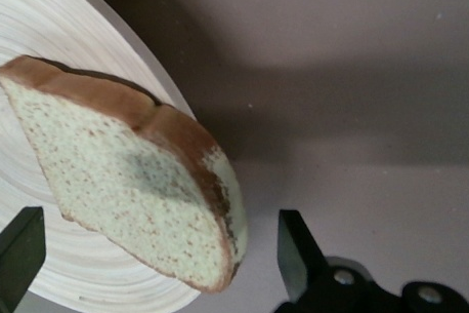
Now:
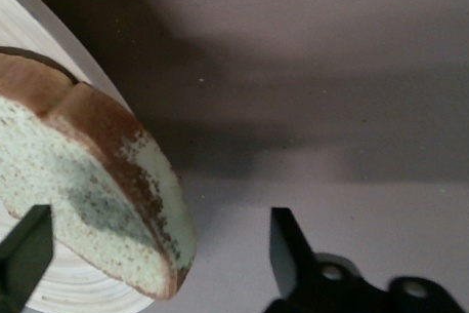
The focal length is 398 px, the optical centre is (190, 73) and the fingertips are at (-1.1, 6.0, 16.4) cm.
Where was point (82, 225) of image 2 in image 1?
[146, 225]
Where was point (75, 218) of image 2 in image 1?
[140, 218]
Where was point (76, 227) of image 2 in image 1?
[138, 227]
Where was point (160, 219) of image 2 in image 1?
[227, 219]
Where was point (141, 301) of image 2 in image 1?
[186, 297]
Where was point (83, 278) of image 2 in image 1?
[122, 280]
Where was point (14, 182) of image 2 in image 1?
[81, 186]
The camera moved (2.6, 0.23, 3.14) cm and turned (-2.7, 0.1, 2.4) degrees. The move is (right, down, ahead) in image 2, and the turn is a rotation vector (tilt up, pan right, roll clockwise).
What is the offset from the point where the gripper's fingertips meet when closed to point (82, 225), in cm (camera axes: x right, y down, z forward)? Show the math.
In image 1: (146, 225)
Lens distortion: small
Corrected for the turn = (146, 225) rotated by (2.7, -0.1, -2.4) degrees = (152, 206)
Disparity in x = 152 - 82 = 70 px
Pixels from centre = 152 - 190 = -38 px
Depth = (focal length × move right - pixels from centre × move ahead) / disparity = (398 × 2.6 - (-38) × 3.14) / 70 = (1034.8 - (-119.32)) / 70 = 1154.12 / 70 = 16.5 cm
Right of the camera = (x - centre x) × depth / focal length = (82 - 190) × 16.5 / 398 = -4.5 cm
Down from the camera = (y - centre y) × depth / focal length = (225 - 73) × 16.5 / 398 = 6.3 cm
From the fingertips = (right, down, depth) - fingertips = (-4.5, 6.3, 16.5) - (-1.1, 6.0, 16.4) = (-3.4, 0.3, 0.1) cm
Would the fingertips close on that exact spot? maybe
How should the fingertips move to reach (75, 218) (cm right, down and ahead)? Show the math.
In image 1: (140, 218)
Lens distortion: small
Corrected for the turn = (140, 218) rotated by (2.7, -0.1, -2.4) degrees = (146, 199)
Disparity in x = 146 - 75 = 71 px
Pixels from centre = 146 - 190 = -44 px
Depth = (focal length × move right - pixels from centre × move ahead) / disparity = (398 × 2.6 - (-44) × 3.14) / 71 = (1034.8 - (-138.16)) / 71 = 1172.96 / 71 = 16.5 cm
Right of the camera = (x - centre x) × depth / focal length = (75 - 190) × 16.5 / 398 = -4.8 cm
Down from the camera = (y - centre y) × depth / focal length = (218 - 73) × 16.5 / 398 = 6.0 cm
From the fingertips = (right, down, depth) - fingertips = (-4.8, 6.0, 16.5) - (-1.1, 6.0, 16.4) = (-3.7, 0.0, 0.1) cm
Would the fingertips close on that exact spot? maybe
